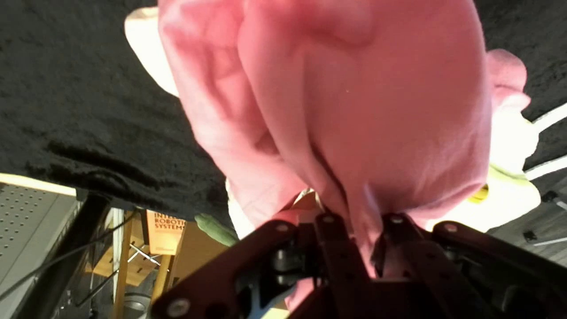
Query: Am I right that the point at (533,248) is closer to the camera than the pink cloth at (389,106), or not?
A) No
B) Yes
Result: A
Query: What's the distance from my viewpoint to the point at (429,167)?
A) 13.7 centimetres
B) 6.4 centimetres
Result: A
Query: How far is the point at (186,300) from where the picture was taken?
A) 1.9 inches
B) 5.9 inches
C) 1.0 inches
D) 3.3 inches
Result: D
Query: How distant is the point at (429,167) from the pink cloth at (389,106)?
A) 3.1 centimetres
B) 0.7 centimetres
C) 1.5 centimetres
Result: A
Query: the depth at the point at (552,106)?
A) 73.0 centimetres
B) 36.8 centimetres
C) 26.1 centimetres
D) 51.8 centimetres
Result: B
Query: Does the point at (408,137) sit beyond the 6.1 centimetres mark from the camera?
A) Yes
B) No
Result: A
